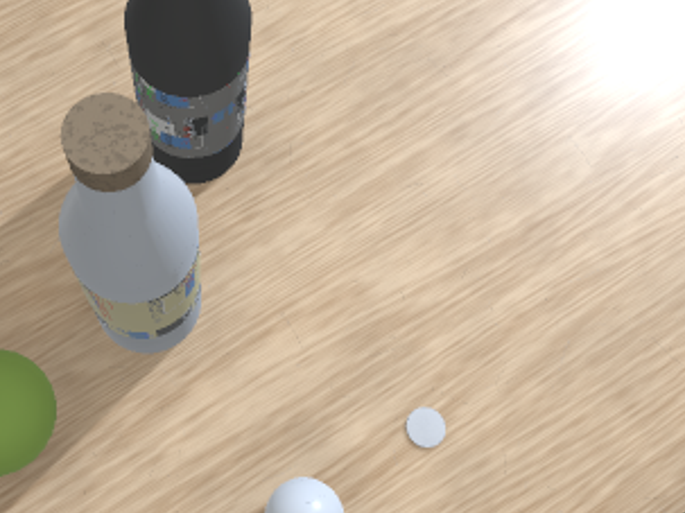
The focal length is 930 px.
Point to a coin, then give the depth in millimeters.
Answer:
[426,428], 519 millimeters

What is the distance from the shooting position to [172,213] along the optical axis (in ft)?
1.200

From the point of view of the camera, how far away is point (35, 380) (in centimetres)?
45.3

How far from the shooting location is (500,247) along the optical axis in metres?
0.557

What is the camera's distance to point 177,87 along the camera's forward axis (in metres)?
0.424

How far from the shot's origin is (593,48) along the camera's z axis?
0.604 metres

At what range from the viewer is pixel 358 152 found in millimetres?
563
